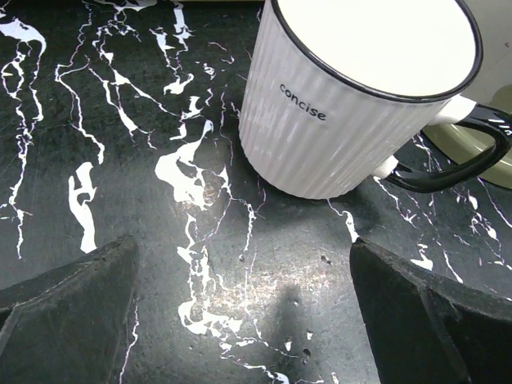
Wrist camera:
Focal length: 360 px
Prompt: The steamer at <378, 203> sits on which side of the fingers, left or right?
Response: not found

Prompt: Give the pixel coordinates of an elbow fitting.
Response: not in view

